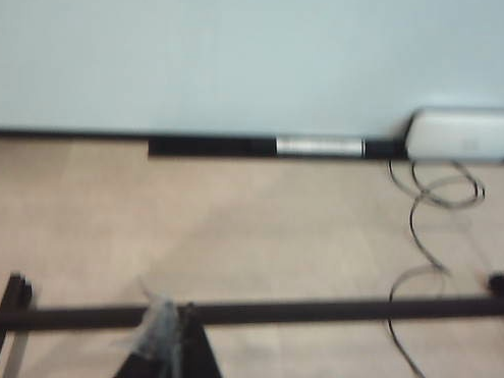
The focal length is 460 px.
(1) How far forward, along the gripper's axis, is the whiteboard at pixel (143, 10) from the tips of the jaws? A rough figure will do.
Solution: 391 millimetres
(2) aligned with the whiteboard at pixel (143, 10) within 50 millimetres?
Solution: no
